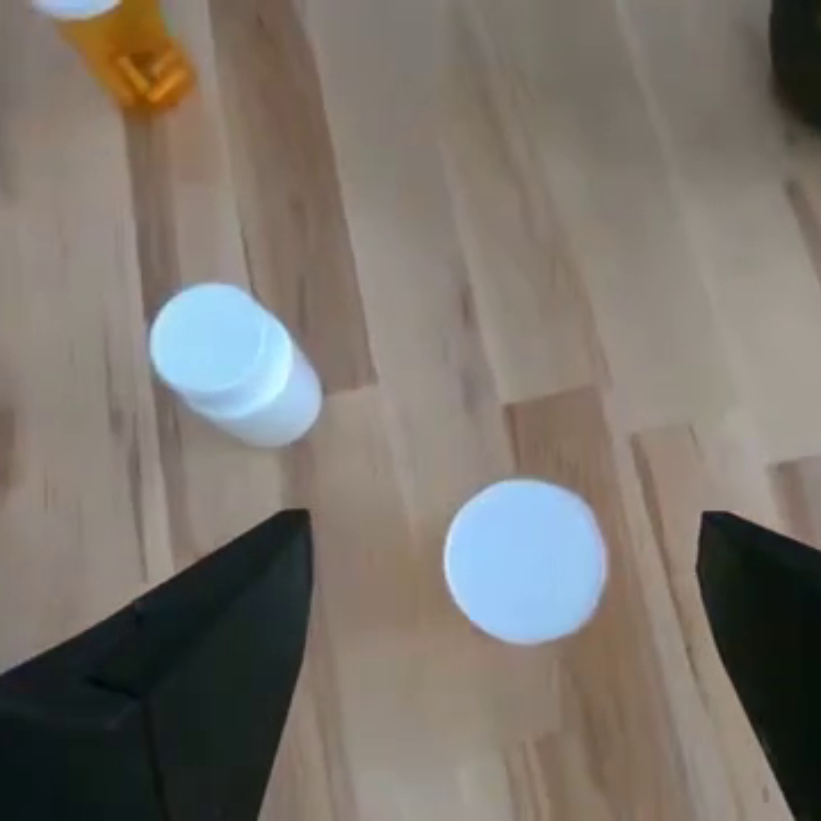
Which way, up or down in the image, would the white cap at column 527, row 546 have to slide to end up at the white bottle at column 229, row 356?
up

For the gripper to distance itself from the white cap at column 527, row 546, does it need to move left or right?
left

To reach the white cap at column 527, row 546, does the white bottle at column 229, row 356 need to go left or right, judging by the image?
right

